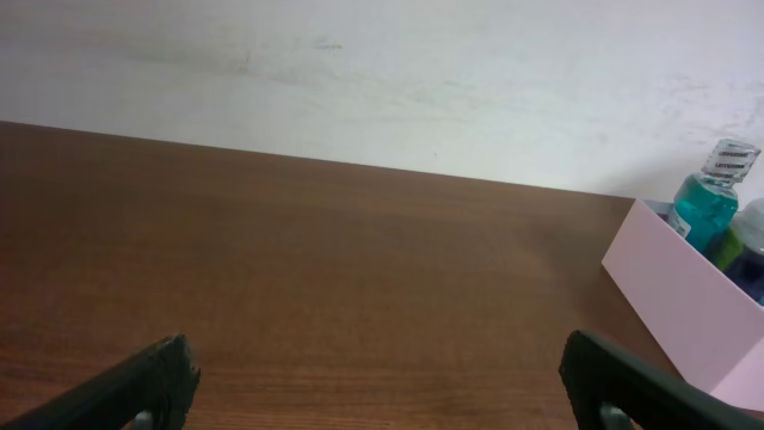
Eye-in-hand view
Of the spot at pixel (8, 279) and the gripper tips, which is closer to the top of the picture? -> the spot at pixel (8, 279)
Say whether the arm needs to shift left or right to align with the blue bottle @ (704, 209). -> right
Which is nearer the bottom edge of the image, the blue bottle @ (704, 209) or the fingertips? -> the fingertips
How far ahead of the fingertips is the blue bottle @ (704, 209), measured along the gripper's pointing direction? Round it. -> 0.26 m
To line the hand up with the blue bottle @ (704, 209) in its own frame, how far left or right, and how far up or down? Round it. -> right: 0.31 m, then down: 0.08 m
